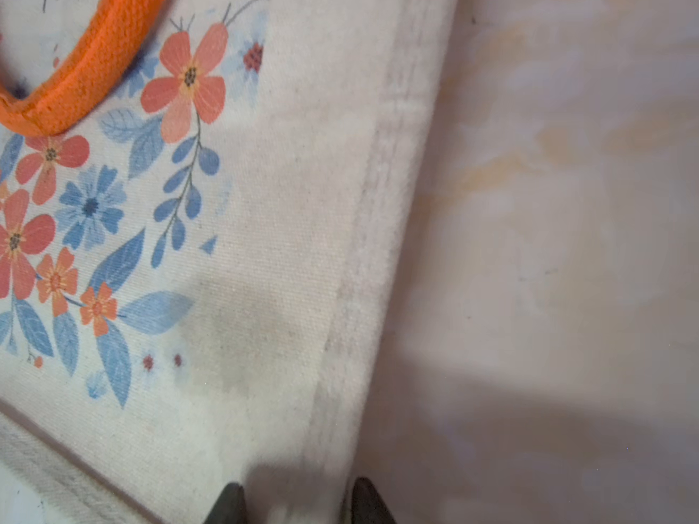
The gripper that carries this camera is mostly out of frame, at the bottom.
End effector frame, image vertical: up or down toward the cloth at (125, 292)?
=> up
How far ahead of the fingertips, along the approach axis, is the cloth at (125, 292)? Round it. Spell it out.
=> two inches
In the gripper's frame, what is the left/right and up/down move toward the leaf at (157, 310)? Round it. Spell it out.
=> left: two inches / up: one inch
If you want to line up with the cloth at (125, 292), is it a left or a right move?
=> left
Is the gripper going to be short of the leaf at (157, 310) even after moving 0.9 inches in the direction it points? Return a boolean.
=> true
